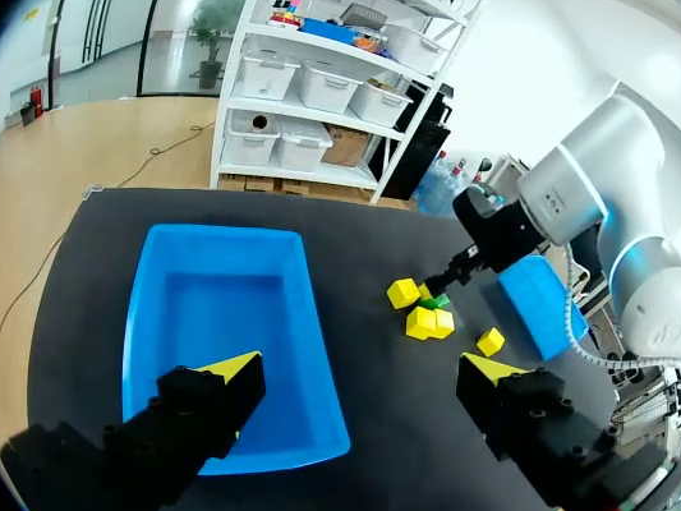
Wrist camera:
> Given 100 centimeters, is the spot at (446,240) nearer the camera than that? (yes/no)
Yes.
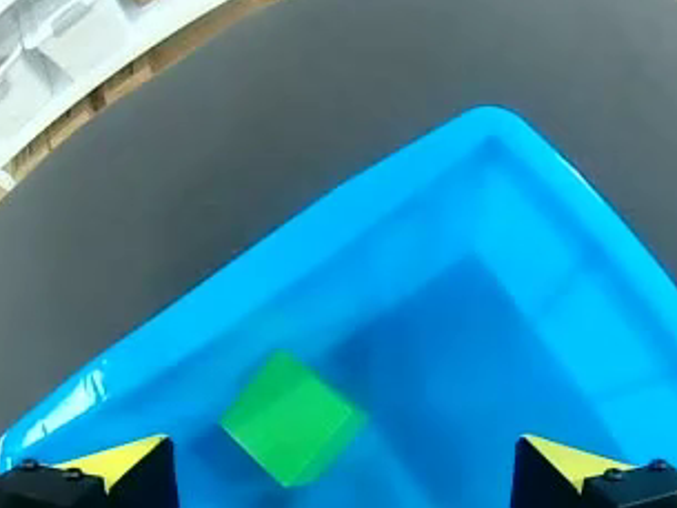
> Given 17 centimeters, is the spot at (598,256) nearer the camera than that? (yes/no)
Yes.
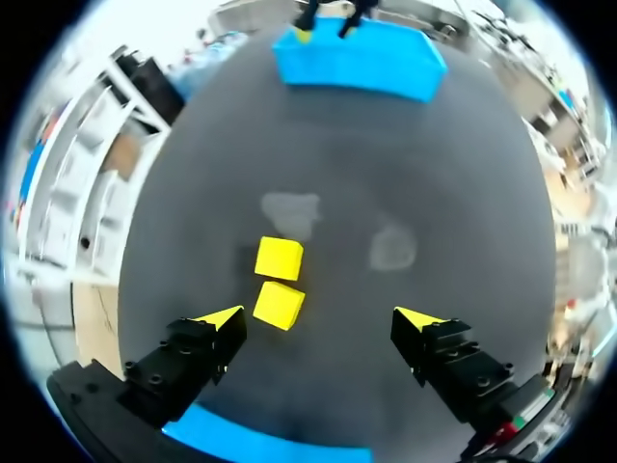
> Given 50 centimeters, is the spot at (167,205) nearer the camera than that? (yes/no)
Yes.
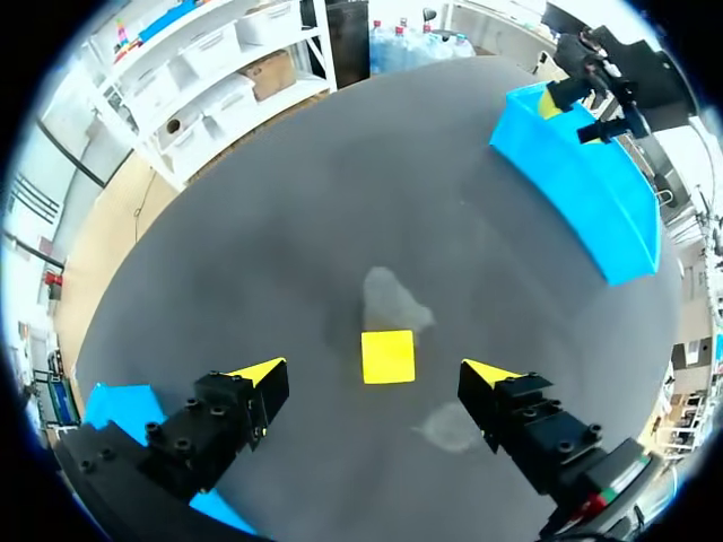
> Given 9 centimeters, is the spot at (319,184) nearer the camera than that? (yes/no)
No.
